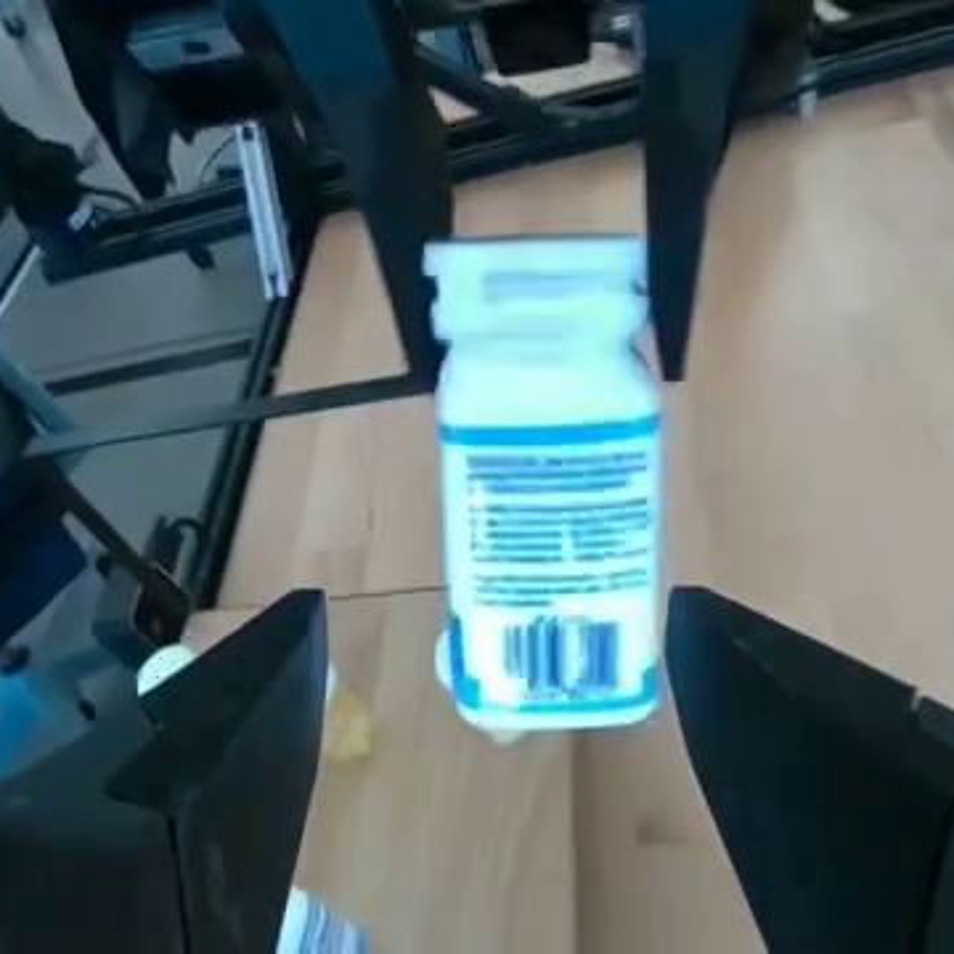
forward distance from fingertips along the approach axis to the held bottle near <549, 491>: 30 millimetres
